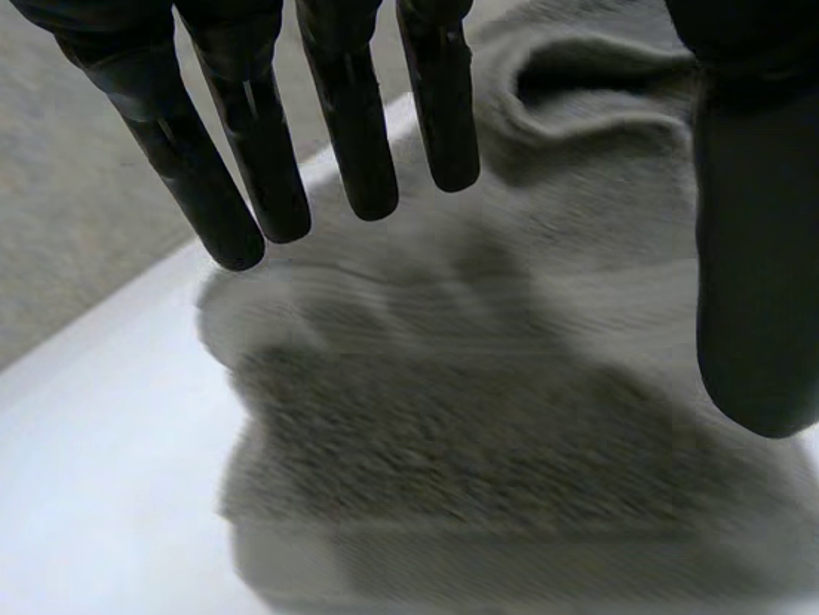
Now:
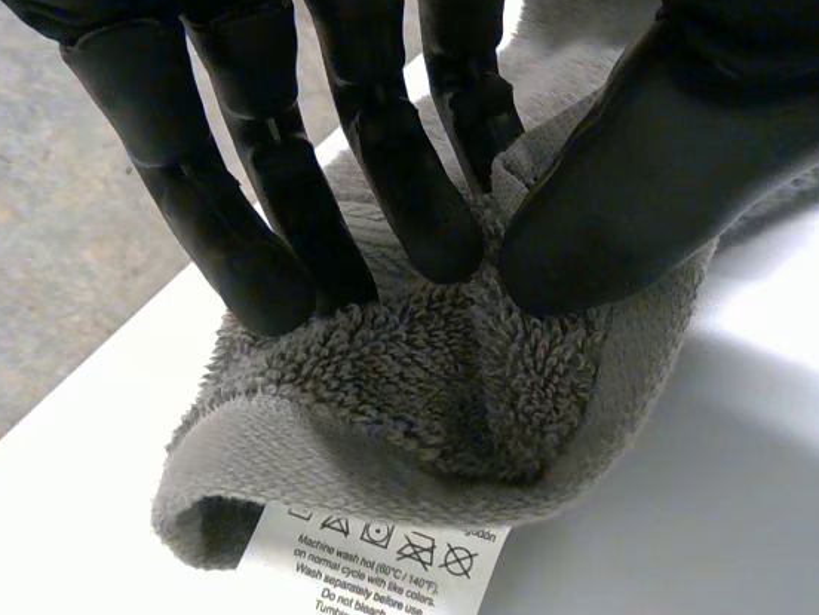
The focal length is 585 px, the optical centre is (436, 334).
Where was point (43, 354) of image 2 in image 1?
[23, 319]
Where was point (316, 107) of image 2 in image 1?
[305, 127]
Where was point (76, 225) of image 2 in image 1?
[69, 206]
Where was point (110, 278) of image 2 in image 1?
[94, 258]
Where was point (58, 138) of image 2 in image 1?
[64, 127]
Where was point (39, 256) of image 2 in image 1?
[31, 230]
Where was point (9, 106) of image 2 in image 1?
[23, 93]
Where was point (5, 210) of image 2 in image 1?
[6, 185]
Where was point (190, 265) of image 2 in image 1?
[170, 255]
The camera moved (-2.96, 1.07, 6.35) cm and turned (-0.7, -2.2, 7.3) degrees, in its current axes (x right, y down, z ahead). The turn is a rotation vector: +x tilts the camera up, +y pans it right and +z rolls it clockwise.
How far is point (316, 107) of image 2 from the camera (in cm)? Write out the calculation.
Match in image 1: (305, 127)
Lens distortion: small
Without the rotation = (305, 127) rotated by (0.7, 2.2, -7.3) degrees = (302, 138)
Parallax in y = 138 - 107 = 31 px
Pixels from centre = 138 - 334 = -196 px
Depth = (focal length * move down - pixels from centre * move ahead) / parallax = (585 * 1.07 - (-196) * 6.35) / 31 = (625.95 - (-1244.6)) / 31 = 1870.55 / 31 = 60.3 cm
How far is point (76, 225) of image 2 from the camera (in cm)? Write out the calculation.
Match in image 1: (69, 206)
Lens distortion: small
Without the rotation = (69, 206) rotated by (0.7, 2.2, -7.3) degrees = (85, 247)
Parallax in y = 247 - 225 = 22 px
Pixels from centre = 247 - 334 = -87 px
Depth = (focal length * move down - pixels from centre * move ahead) / parallax = (585 * 1.07 - (-87) * 6.35) / 22 = (625.95 - (-552.45)) / 22 = 1178.4 / 22 = 53.6 cm
